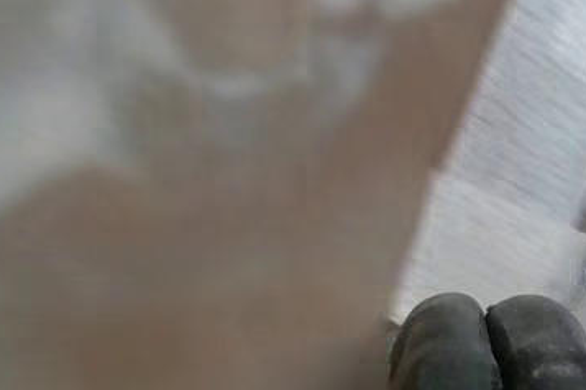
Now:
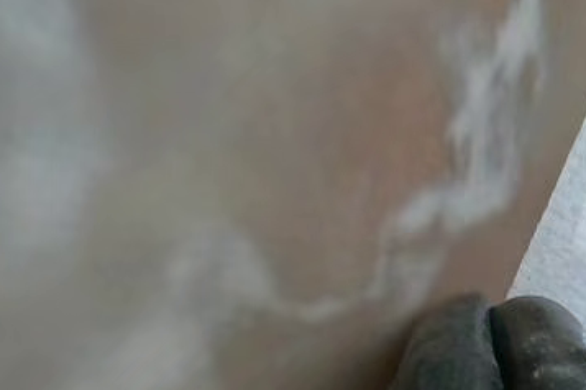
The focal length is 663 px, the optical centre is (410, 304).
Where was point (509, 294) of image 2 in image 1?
[473, 99]
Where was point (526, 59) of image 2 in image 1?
out of view
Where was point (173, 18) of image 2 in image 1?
out of view
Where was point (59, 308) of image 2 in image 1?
out of view
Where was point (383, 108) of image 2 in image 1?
out of view
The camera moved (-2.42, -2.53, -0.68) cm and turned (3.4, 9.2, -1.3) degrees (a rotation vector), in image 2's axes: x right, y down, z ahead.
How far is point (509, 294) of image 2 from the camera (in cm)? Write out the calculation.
Same point in image 1: (473, 99)
Lens distortion: small
With the camera's turn undone = (473, 99) rotated by (-3.4, -9.2, 1.3) degrees = (370, 142)
Disparity in y = 142 - 294 = -152 px
Pixels from centre = 142 - 304 = -162 px
Depth = (focal length * move down - pixels from centre * move ahead) / disparity = (663 * (-2.53) - (-162) * (-0.68)) / (-152) = (-1677.39 - 110.16) / (-152) = -1787.55 / (-152) = 11.8 cm
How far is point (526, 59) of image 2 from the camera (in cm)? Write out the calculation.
Same point in image 1: out of view, so can't triangulate
Estimated depth ~ 10.2 cm
